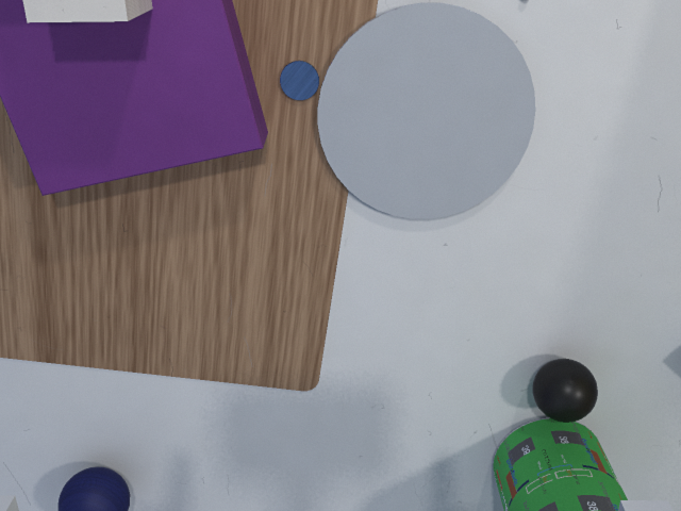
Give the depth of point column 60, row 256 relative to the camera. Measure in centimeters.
38.2 cm

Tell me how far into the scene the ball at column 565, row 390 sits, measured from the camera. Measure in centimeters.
38.3 cm

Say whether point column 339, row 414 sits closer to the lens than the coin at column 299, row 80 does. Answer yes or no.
no

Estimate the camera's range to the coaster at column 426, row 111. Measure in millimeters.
345 mm

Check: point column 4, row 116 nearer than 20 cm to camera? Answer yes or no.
no

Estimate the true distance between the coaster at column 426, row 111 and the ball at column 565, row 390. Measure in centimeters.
16.5 cm

